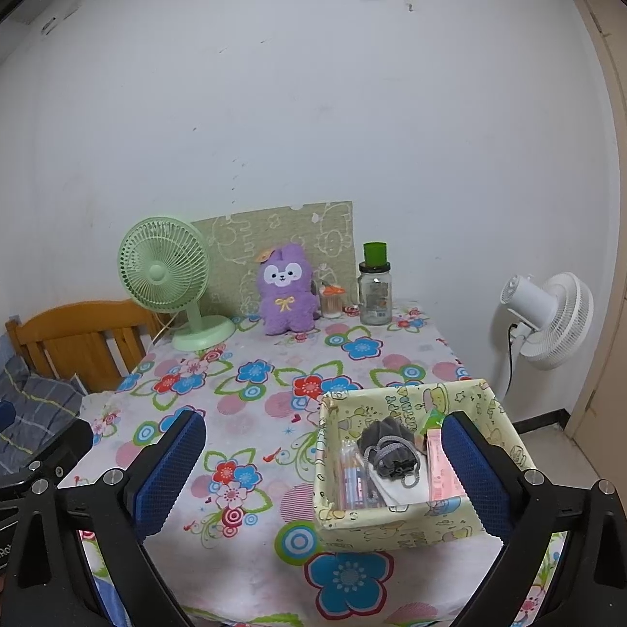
**Question:** Would pushing the plush away from the pink packet at (444,482) send it rightward in this image?
A) no
B) yes
**Answer:** A) no

**Question:** Which side of centre would the pink packet at (444,482) appear on in a copy of this photo wrongly mirrored left-to-right once, left or right?
A) right
B) left
**Answer:** B) left

**Question:** If this photo were rotated 180 degrees, which would then sit nearer the bottom edge, the green desk fan or the pink packet at (444,482)?
A) the pink packet
B) the green desk fan
**Answer:** B) the green desk fan

**Question:** If you stood in front of the camera facing into its lens, which hand would be on the side of the green desk fan: left or right?
A) left
B) right
**Answer:** B) right

**Question:** After a 180-degree roll of the camera about its lens axis, is the plush pictured to the left or right of the green desk fan?
A) left
B) right
**Answer:** A) left

